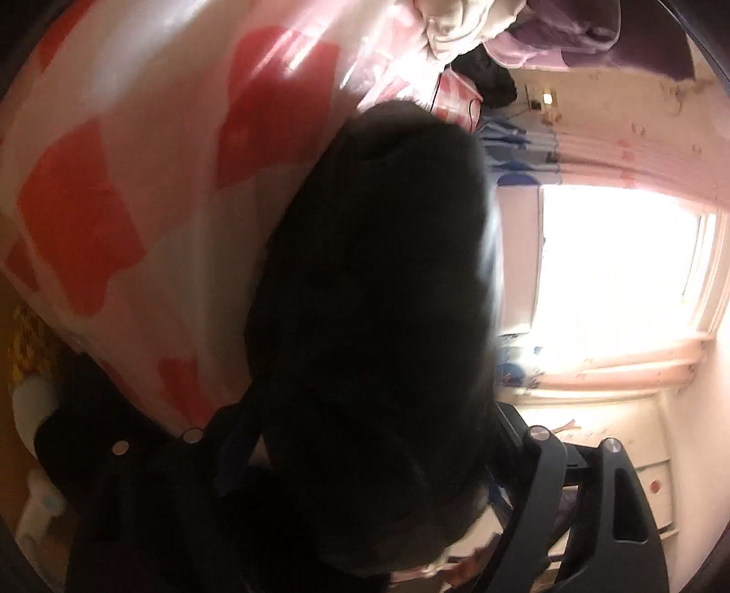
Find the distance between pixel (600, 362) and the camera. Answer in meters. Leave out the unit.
1.306

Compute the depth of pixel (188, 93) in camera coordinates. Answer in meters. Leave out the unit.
0.075

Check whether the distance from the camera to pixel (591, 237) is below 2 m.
Yes.

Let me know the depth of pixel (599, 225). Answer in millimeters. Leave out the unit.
1014

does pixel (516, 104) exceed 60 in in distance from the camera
No.

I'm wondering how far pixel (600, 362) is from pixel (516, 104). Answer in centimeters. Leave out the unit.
156.8

